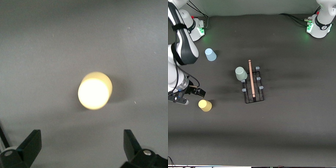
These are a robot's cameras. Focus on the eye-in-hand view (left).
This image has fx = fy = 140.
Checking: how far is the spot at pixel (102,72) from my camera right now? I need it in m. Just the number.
0.330

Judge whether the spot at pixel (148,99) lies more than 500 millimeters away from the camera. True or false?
false

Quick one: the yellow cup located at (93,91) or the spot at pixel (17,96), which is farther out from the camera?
spot at pixel (17,96)

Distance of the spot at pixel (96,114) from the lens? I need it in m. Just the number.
0.342

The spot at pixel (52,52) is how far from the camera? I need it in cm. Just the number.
33.9

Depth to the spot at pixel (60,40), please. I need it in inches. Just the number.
13.2

